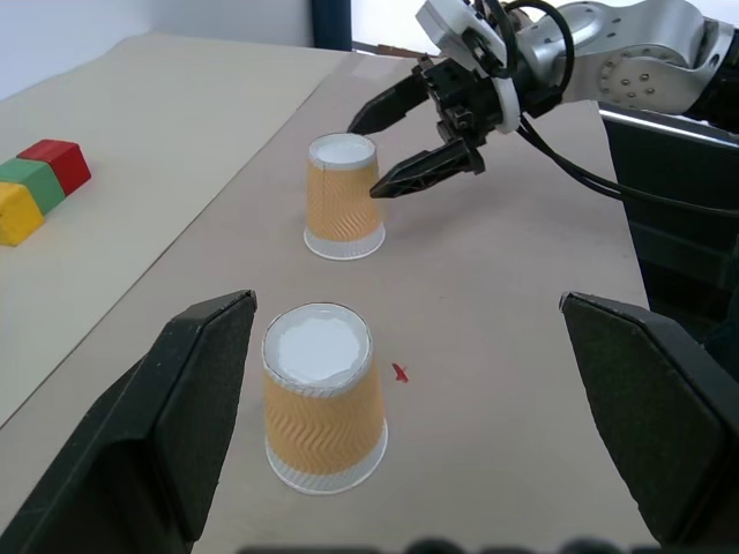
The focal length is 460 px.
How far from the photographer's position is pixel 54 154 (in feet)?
1.457

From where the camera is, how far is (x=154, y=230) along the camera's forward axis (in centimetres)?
42.0

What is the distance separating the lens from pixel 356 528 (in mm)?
235

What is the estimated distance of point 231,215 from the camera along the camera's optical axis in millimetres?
439

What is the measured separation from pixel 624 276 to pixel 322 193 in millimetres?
259

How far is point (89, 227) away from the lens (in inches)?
16.53

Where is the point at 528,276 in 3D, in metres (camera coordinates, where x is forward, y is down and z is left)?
(0.379, -0.003, -0.131)

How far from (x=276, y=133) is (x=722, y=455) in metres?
0.577

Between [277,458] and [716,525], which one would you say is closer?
[716,525]

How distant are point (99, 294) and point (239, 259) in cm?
11.1

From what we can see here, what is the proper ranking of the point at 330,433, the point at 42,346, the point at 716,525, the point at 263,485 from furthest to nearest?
the point at 42,346
the point at 263,485
the point at 330,433
the point at 716,525

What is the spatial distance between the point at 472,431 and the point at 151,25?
0.990m

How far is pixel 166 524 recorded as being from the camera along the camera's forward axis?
66 millimetres

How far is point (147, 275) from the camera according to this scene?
14.80 inches

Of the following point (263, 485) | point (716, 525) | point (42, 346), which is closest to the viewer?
point (716, 525)

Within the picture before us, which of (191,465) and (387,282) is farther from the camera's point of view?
(387,282)

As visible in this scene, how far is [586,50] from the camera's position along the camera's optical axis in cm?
32.7

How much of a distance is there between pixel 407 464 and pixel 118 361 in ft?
0.674

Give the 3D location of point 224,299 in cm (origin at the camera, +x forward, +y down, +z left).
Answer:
(9.5, 0.4, 3.0)

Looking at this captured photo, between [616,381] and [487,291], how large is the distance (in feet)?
0.945

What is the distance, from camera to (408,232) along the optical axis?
0.420 meters

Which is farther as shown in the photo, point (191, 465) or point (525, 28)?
point (525, 28)

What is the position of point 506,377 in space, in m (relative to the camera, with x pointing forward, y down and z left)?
(0.305, 0.066, -0.091)
